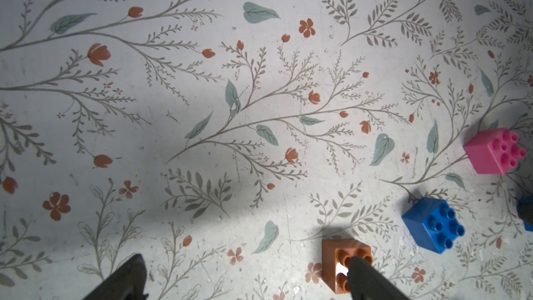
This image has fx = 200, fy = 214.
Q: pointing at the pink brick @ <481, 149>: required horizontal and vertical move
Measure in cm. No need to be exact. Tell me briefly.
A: Approximately 22 cm to the right and 1 cm up.
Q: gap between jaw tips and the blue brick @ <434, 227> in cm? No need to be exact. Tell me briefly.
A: Estimated at 16 cm.
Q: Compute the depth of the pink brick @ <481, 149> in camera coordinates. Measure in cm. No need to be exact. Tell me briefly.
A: Depth: 19 cm.
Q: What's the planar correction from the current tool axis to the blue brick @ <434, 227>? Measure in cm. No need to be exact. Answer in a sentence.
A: The alignment correction needed for the blue brick @ <434, 227> in gripper coordinates is 15 cm to the right and 3 cm down.
